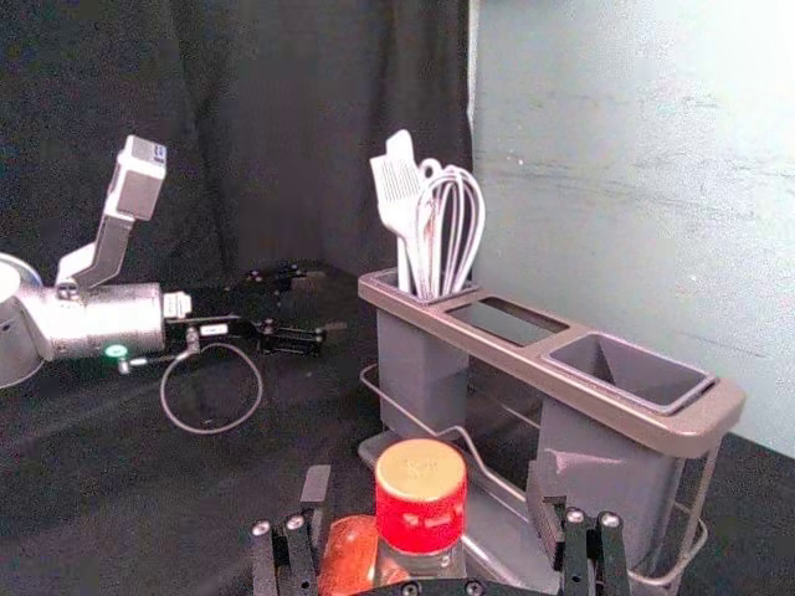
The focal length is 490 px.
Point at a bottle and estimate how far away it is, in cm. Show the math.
Location: (420, 472)
Opposite edges: (376, 513), (463, 514)
Apparent size = √((463 - 376)² + (514 - 513)²) = 87 px
Real size ≈ 2.7 cm
Depth = focal length · real size / apparent size = 490 · 2.7 / 87 = 15.2 cm
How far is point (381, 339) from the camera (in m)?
0.36
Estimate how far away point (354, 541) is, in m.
0.30
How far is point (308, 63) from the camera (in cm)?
80.4
